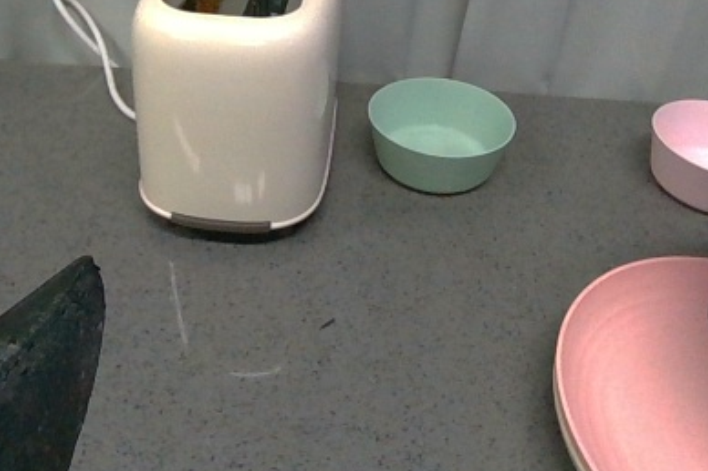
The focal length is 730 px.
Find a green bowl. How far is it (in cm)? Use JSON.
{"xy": [442, 132], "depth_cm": 64.3}
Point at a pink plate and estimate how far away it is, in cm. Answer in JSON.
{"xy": [654, 431], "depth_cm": 39.4}
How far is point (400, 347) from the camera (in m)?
0.442
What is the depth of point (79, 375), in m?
0.091
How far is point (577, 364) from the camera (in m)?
0.416
